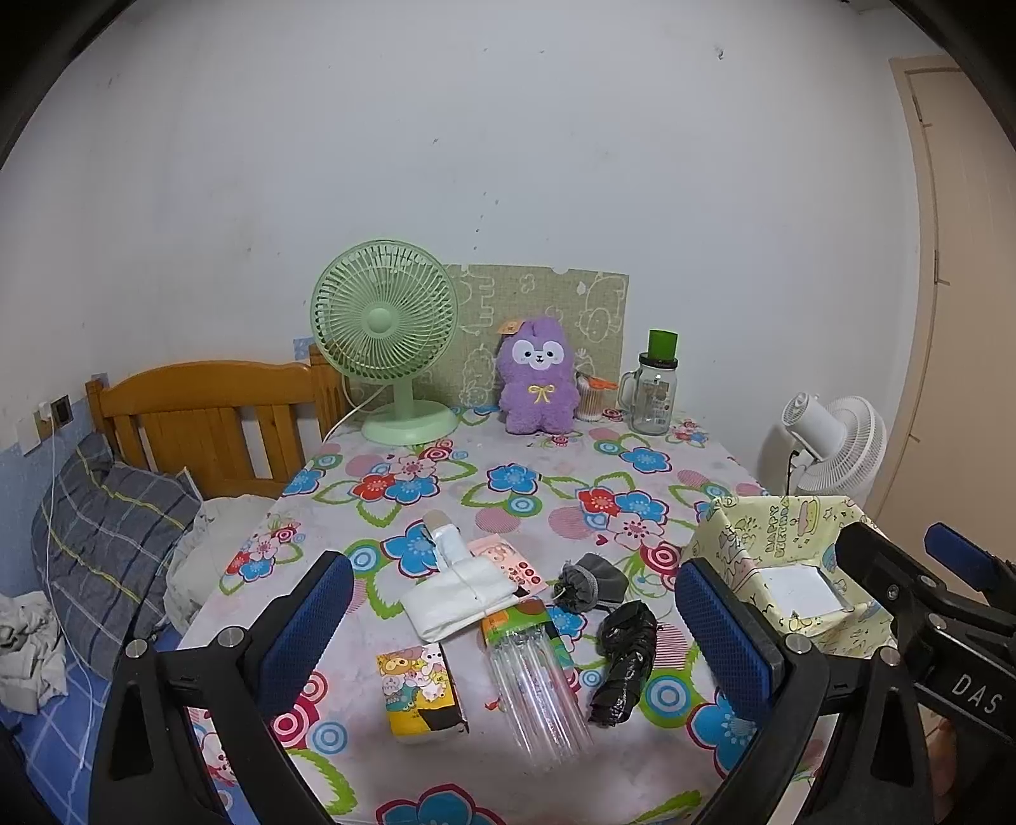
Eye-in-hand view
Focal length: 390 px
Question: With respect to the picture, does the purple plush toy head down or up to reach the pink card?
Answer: down

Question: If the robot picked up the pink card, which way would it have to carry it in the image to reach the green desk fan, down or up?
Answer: up

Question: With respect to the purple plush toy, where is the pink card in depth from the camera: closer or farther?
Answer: closer

